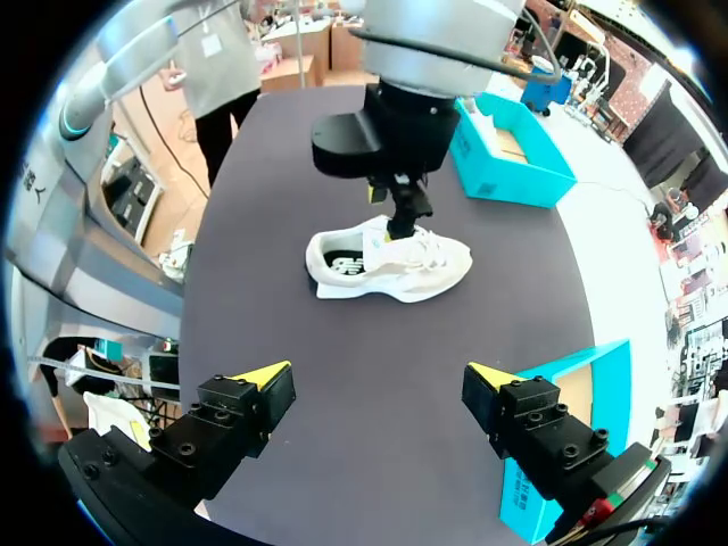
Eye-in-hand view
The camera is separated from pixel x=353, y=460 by 324 millimetres.
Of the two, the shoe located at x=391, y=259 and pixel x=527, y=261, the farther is pixel x=527, y=261.
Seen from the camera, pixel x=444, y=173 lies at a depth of 545 millimetres.
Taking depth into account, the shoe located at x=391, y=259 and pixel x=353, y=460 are 344 millimetres apart.
